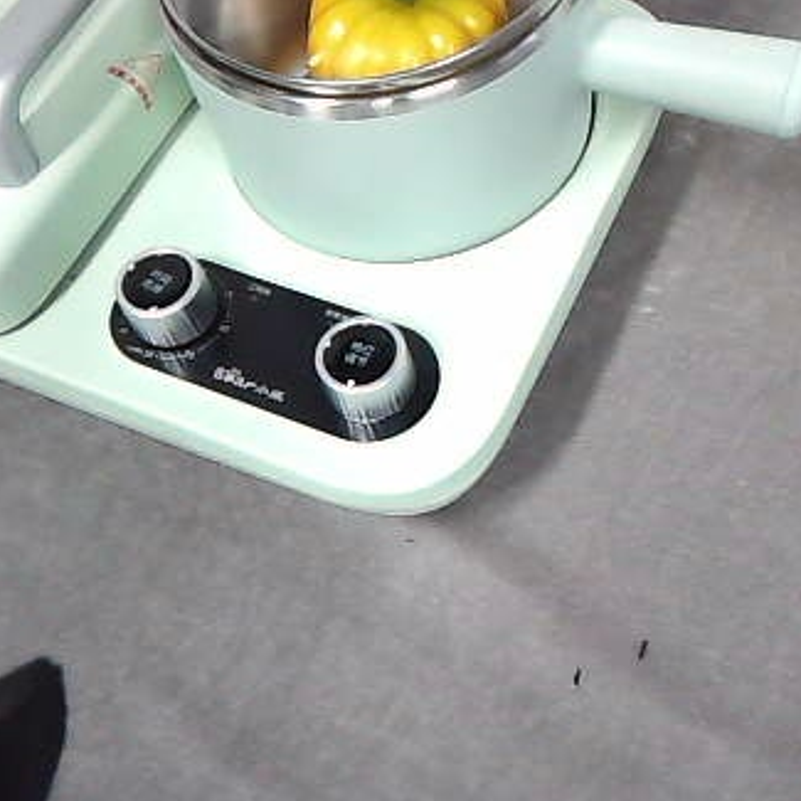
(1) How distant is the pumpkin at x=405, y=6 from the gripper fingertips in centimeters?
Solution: about 35.3 cm
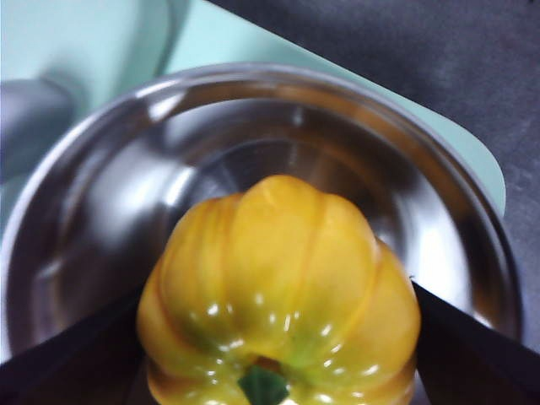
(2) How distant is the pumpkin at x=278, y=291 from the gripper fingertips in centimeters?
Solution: about 4.8 cm
